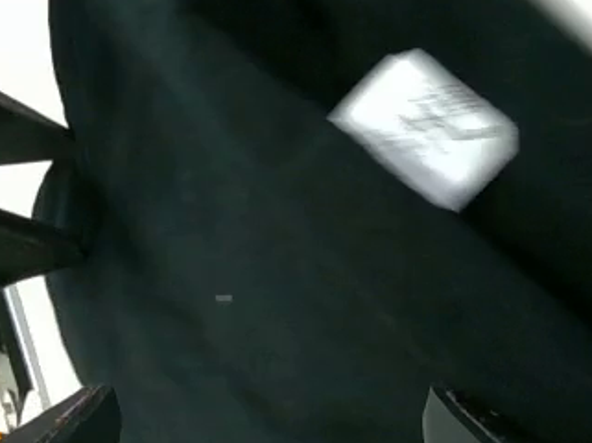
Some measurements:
cloth pixel ... column 294, row 336
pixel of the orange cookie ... orange cookie not visible
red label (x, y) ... can't see any red label
